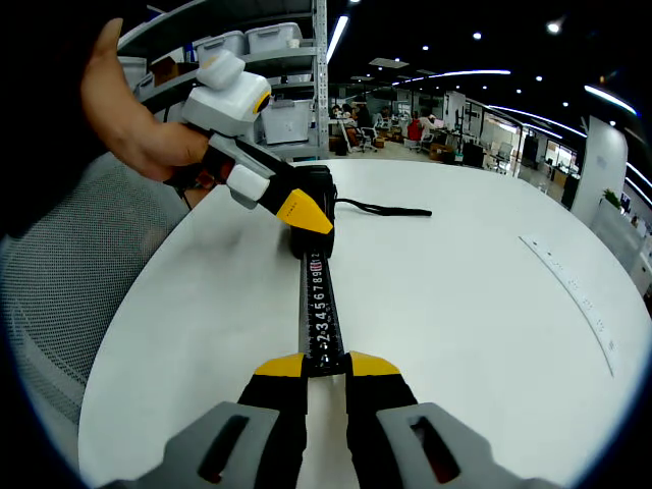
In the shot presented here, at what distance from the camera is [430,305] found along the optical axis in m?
0.172

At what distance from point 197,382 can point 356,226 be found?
24.7 cm

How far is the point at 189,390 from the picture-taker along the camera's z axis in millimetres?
108

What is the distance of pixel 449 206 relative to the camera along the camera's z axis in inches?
13.37

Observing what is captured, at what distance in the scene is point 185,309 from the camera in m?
0.168

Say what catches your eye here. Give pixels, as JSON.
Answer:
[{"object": "black tape measure", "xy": [317, 194]}, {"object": "white power strip", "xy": [576, 294]}]

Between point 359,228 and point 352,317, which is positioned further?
point 359,228

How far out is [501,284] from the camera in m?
0.184

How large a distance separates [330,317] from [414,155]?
4905 mm

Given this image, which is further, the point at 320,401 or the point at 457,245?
the point at 457,245

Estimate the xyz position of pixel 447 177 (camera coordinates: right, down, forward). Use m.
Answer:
(0.312, -0.201, 0.489)

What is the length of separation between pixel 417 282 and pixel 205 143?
23.4 centimetres

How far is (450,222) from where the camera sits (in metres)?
0.293

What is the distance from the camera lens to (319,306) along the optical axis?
15.2 centimetres

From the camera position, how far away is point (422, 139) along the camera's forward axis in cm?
427.7

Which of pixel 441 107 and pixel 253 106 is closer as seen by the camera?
pixel 253 106

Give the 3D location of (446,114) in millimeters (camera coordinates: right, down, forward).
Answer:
(3300, -3933, 4527)

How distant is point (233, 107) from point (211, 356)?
19.9 cm
